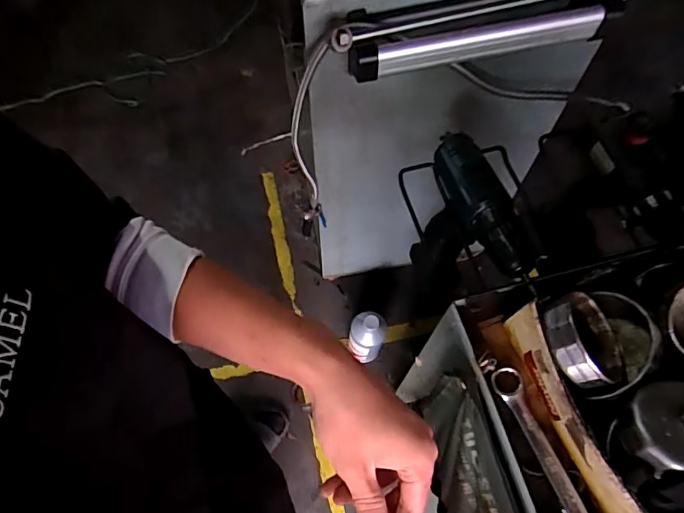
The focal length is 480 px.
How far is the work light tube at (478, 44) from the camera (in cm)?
64.1
